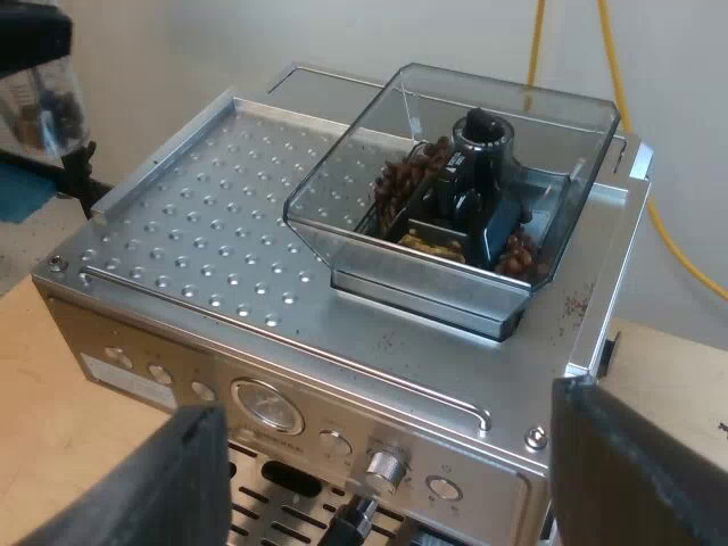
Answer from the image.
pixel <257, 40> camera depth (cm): 137
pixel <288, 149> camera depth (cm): 48
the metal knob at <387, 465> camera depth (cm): 35
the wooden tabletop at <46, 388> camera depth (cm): 75
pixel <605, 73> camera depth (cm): 110
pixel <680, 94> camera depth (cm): 107
